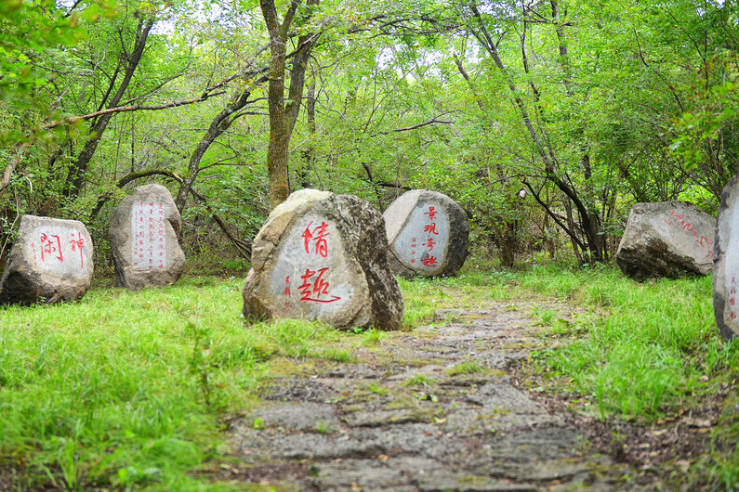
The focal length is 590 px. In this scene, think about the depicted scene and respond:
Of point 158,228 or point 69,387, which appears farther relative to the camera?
point 158,228

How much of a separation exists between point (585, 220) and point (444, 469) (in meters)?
9.83

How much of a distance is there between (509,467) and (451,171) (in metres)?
9.96

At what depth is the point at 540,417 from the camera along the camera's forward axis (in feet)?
11.7

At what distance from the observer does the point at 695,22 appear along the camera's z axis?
7.58 m

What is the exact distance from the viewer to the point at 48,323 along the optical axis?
19.3 feet

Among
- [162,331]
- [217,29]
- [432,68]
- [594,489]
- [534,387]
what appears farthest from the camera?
[432,68]

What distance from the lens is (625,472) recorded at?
280 cm

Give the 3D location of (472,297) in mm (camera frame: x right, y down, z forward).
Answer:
(1583, 799, 9209)

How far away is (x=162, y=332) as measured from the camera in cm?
535

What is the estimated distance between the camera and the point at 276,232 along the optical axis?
6259mm

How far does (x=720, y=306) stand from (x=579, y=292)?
12.9 ft

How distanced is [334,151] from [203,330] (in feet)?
26.3

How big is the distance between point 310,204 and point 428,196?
19.2ft

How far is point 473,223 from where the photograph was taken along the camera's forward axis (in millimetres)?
13715

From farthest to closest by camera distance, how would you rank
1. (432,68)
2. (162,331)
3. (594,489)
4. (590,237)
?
(432,68), (590,237), (162,331), (594,489)

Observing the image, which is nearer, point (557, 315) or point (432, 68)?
point (557, 315)

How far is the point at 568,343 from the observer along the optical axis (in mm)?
5227

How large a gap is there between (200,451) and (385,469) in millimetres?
942

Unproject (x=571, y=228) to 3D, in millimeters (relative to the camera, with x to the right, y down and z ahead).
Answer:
(4090, -344, 12300)

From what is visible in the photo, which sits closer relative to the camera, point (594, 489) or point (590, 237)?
point (594, 489)

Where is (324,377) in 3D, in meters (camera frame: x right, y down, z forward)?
(-0.34, 1.00, 4.45)

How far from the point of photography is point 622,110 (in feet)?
29.9
